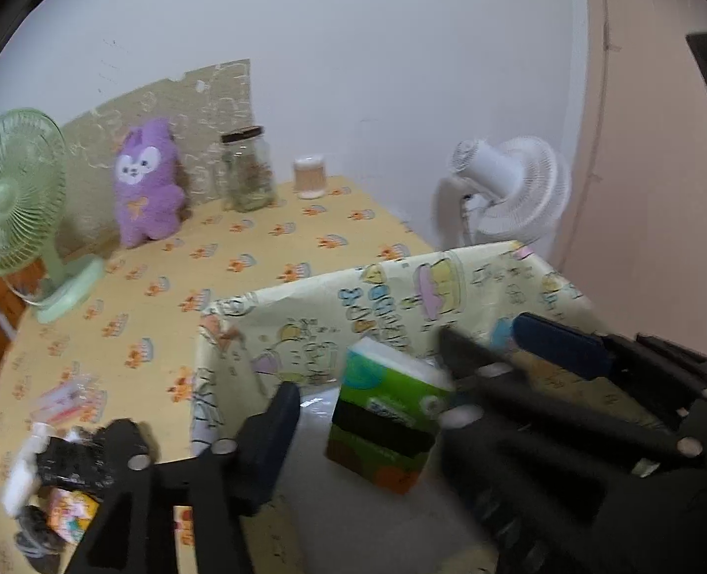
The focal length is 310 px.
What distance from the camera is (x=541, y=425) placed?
0.06 metres

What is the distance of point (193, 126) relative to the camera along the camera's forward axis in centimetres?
46.6

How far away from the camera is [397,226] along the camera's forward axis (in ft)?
1.36

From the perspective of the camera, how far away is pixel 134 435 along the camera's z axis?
0.15m

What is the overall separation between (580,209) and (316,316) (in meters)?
1.15

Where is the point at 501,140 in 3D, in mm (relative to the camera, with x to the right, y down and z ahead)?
(418, -436, 740)

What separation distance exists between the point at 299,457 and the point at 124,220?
1.614 ft

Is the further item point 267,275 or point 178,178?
point 178,178

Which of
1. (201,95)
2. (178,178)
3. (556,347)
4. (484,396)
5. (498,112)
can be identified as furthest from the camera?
(498,112)

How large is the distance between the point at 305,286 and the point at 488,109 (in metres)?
0.80

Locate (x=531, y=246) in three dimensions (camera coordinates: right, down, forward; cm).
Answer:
(68.9, -17.1, 104.1)

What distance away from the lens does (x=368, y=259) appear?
35.0cm

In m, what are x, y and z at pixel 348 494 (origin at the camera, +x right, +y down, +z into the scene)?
(-0.005, 0.118, 0.146)

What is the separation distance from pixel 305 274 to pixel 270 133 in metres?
0.38

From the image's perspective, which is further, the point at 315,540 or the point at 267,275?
the point at 267,275

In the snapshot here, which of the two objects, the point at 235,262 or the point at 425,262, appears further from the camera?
the point at 235,262

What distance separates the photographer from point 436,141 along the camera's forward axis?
679 mm

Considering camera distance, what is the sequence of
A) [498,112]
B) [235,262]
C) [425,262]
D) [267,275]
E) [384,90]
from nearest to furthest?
1. [425,262]
2. [267,275]
3. [235,262]
4. [384,90]
5. [498,112]

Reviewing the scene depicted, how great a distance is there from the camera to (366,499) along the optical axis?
143mm

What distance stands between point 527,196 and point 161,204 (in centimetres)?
70.5

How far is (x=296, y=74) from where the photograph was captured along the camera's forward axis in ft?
1.59

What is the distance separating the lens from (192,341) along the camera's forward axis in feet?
0.85

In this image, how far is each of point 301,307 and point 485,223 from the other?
0.62 metres
